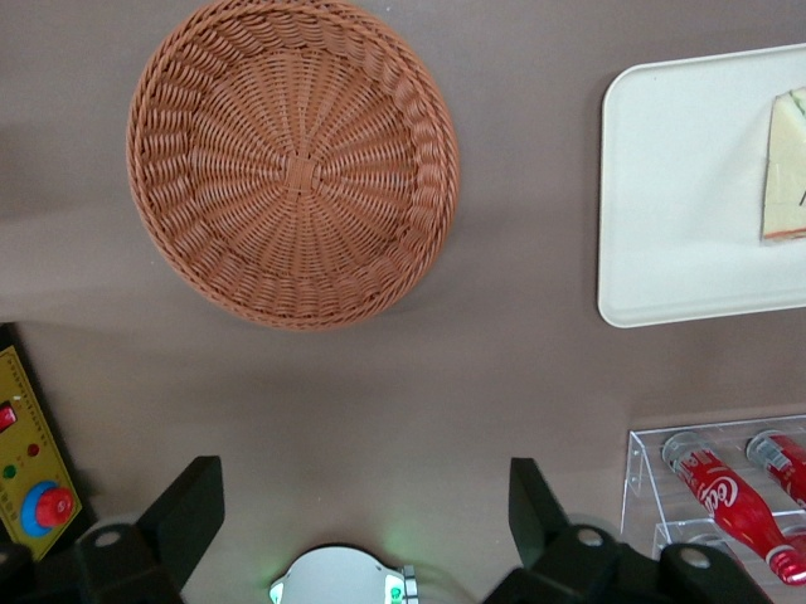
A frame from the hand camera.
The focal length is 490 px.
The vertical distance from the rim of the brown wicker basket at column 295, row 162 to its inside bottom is 4.6 cm.
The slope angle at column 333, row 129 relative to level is 1°.
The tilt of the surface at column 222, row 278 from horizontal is 58°.
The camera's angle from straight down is 21°.
